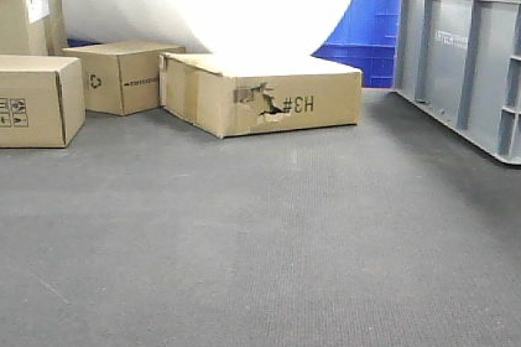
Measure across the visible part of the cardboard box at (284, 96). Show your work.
True size ≈ 32.4 cm
Endpoints: (161, 96), (360, 96)
Apparent size = 360 - 161 = 199 px
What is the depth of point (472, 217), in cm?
62.2
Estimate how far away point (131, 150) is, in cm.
78.5
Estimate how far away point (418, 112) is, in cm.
107.2
